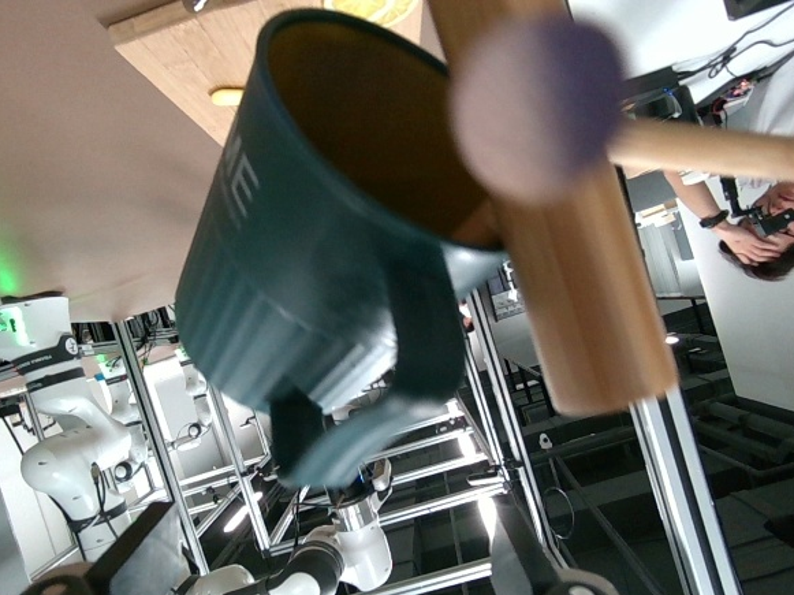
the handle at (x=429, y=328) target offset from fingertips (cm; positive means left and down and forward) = [-2.3, -6.7, -4.1]
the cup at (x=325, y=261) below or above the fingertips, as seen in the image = above
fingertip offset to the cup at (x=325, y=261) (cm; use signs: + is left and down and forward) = [+0.0, -8.2, -3.1]
